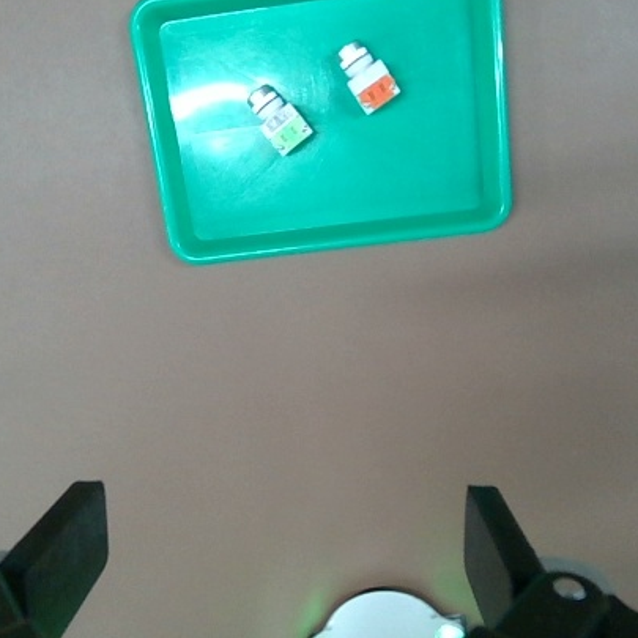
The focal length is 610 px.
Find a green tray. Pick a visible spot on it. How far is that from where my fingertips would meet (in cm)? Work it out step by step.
Where the fingertips would meet: pixel (286, 522), depth ~ 16.4 cm
Green tray: pixel (462, 197), depth ~ 61.0 cm
Forward = object depth - fingertip depth = 61.0 - 16.4 = 44.6 cm
Right of the fingertips ~ 14.8 cm
Down from the fingertips ~ -15.6 cm
Total distance = sqrt(forward**2 + right**2 + down**2) = sqrt(44.6**2 + 14.8**2 + (-15.6)**2) = 49.5 cm
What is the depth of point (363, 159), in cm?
60.4
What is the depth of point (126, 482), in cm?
70.1
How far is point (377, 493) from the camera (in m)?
0.695
